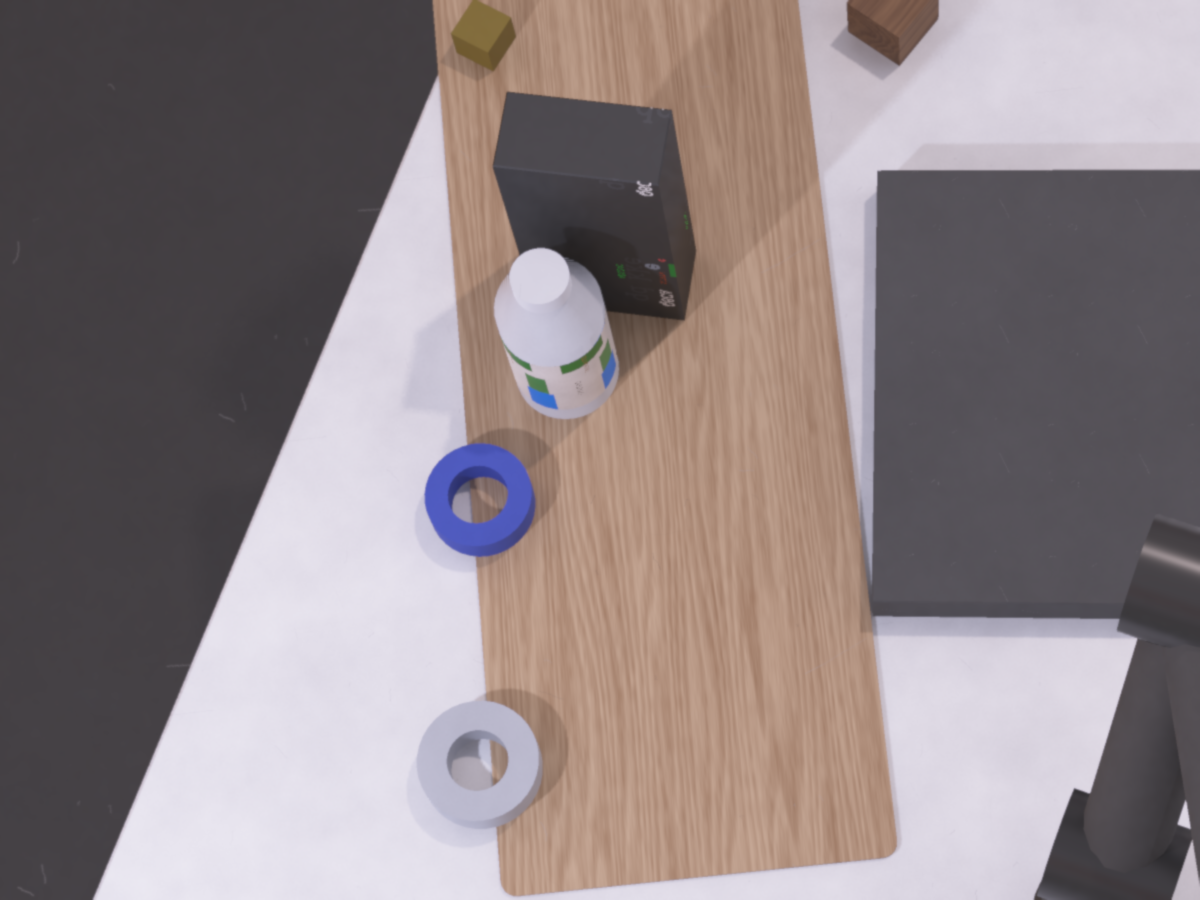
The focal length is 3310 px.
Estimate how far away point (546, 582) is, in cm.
174.6
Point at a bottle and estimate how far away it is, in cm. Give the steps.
Position in the image: (556, 335)
Edge pixels: (504, 347), (607, 318)
Size in pixels = √((607 - 504)² + (347 - 318)²) = 107 px
Real size ≈ 5.5 cm
Distance = focal length × real size / size in pixels = 3310 × 5.5 / 107 = 170.1 cm
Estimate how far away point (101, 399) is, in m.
2.595
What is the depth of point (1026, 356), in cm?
173.5
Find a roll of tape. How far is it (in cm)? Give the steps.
Position in the image: (469, 469)
Edge pixels: (459, 447), (500, 551)
Size in pixels = √((500 - 459)² + (551 - 447)²) = 112 px
Real size ≈ 6.1 cm
Distance = focal length × real size / size in pixels = 3310 × 6.1 / 112 = 180.3 cm
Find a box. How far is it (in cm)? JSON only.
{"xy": [600, 196], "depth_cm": 164.0}
